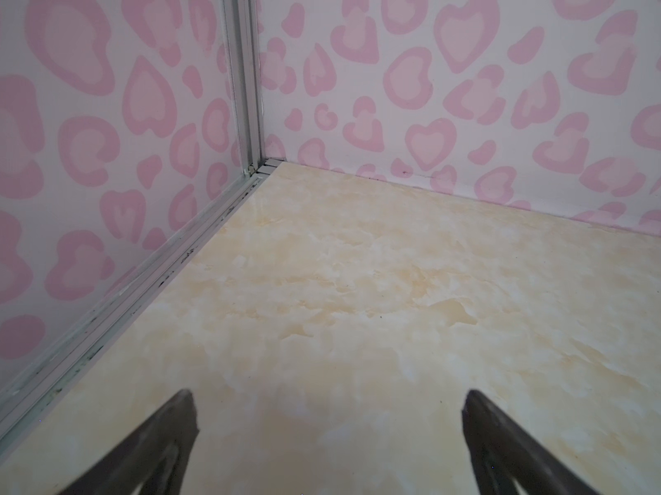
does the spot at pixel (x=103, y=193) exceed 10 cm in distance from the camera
Yes.
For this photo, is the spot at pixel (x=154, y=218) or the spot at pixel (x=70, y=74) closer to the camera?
The spot at pixel (x=70, y=74).
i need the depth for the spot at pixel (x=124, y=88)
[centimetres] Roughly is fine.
27 cm.
